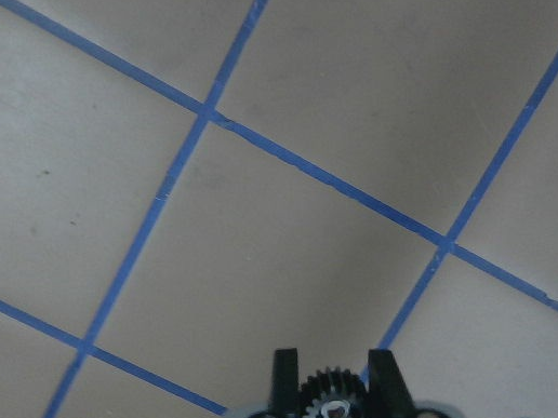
The range from the camera to the point at 153,123 is 0.423 m.
The picture puts the point at 90,356 at a depth of 0.469 m.
From where the picture was taken, the point at 557,252 is about 0.443 m away.
